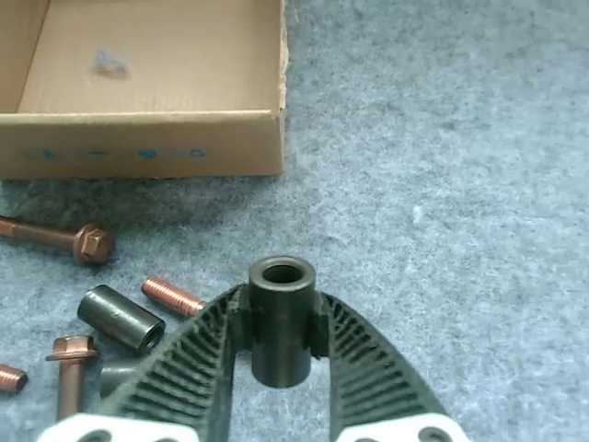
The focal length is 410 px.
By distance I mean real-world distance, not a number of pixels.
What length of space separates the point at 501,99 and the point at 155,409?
22.8 cm

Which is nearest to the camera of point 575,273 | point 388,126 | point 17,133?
point 17,133

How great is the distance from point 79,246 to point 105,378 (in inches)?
2.37

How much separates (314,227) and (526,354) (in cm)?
11.1

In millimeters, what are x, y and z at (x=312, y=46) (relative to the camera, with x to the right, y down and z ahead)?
(4, -103, 246)

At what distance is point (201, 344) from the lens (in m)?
0.097

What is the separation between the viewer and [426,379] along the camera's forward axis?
18.1 cm

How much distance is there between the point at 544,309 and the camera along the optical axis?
7.47 inches

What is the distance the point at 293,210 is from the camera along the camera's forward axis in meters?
0.210

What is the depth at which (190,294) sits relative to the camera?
0.193m

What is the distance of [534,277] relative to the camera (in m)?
0.195

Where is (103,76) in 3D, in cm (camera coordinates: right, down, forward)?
(-11.6, -8.3, 23.9)

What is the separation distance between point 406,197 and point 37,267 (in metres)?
0.186

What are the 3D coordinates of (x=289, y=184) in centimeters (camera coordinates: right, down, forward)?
(-0.8, -1.9, 21.5)

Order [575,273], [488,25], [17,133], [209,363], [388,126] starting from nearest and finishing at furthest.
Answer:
1. [209,363]
2. [17,133]
3. [575,273]
4. [388,126]
5. [488,25]

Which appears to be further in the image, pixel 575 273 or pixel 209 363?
pixel 575 273

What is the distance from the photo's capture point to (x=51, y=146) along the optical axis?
18.3 centimetres

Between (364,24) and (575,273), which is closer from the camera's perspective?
(575,273)

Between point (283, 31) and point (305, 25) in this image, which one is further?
point (305, 25)

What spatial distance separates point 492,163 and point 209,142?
0.144 meters

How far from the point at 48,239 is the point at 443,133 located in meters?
0.205

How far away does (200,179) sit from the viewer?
0.712 ft

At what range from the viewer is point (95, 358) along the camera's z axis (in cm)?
18.7
